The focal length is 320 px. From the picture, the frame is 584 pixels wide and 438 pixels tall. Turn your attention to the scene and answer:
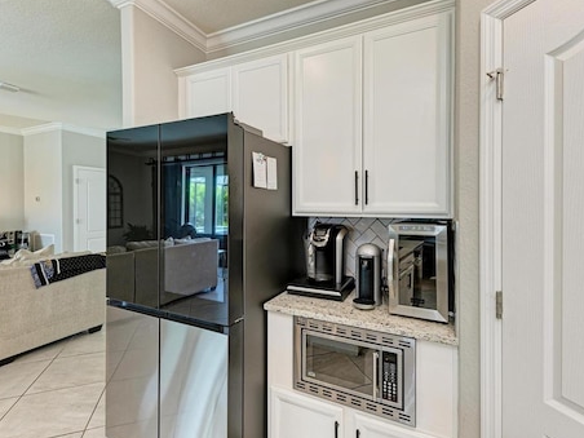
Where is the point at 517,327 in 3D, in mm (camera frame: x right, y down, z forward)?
(743, 353, 1041)

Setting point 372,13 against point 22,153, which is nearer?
point 372,13

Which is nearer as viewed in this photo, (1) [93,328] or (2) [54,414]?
(2) [54,414]

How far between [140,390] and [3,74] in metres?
4.00

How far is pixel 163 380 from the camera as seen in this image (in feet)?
5.76

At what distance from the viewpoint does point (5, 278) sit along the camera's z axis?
2944 mm

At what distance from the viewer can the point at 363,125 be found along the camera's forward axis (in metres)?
1.74

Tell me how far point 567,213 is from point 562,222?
0.03 meters

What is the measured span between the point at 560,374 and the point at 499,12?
118 cm

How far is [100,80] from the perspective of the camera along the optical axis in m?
3.76

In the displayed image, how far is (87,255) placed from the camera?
3.61 meters

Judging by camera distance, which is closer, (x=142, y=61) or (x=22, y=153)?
(x=142, y=61)

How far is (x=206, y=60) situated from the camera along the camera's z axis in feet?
8.90

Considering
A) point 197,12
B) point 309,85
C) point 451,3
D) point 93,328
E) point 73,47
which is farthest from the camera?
point 93,328

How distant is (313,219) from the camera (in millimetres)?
2275

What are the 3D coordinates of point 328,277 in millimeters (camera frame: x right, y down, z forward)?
(231, 352, 1969)

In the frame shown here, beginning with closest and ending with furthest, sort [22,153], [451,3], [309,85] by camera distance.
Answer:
[451,3] < [309,85] < [22,153]

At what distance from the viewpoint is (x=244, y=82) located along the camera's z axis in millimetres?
2087

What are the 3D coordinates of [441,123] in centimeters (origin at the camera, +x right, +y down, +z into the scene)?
(75, -48, 154)

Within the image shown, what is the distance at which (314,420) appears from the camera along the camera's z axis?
1.69 metres

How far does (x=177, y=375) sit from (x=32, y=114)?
5.82 metres

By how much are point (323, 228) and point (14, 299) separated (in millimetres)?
3008

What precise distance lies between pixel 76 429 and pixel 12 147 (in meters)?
6.34
